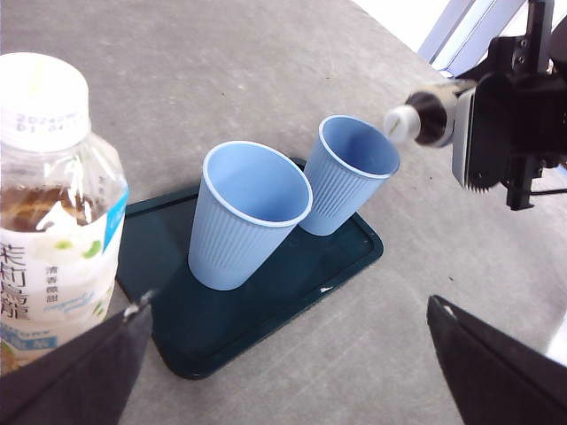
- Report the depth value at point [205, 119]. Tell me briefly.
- From the lens, point [205, 119] is about 48.5 centimetres away.
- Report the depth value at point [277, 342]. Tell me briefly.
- From the lens, point [277, 342] is about 33.4 centimetres away.
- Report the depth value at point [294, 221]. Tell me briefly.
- From the lens, point [294, 221] is about 27.9 centimetres away.
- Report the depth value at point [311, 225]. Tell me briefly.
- From the lens, point [311, 225] is about 41.4 centimetres away.
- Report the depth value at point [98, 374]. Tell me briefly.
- From the lens, point [98, 374] is about 9.5 centimetres away.
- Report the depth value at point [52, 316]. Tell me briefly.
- From the lens, point [52, 316] is about 18.7 centimetres away.
